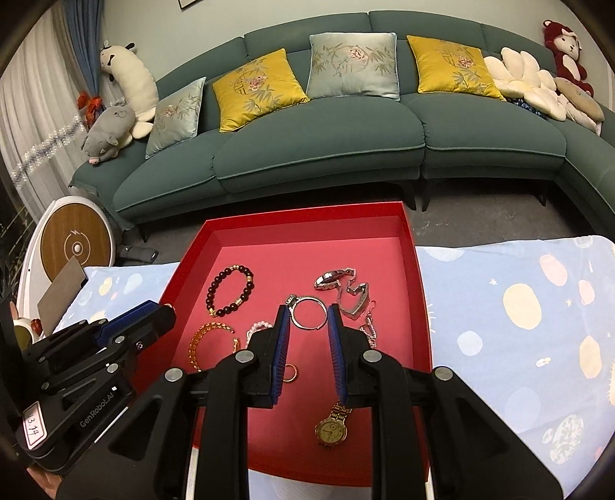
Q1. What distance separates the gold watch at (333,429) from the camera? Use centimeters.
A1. Somewhere near 12.9 cm.

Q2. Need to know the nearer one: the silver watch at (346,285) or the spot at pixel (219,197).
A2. The silver watch at (346,285), by the look of it.

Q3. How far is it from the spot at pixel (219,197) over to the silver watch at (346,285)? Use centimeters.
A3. It's about 77.1 cm.

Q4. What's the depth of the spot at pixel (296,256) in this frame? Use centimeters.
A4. Roughly 27.3 cm.

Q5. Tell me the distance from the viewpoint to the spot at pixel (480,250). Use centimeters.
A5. The spot at pixel (480,250) sits about 21.3 cm away.

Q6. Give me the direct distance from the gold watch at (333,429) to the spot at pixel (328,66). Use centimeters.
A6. Close to 115.9 cm.

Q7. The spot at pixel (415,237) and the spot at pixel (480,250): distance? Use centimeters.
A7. Approximately 58.2 cm.

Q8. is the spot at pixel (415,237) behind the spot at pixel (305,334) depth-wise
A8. Yes.

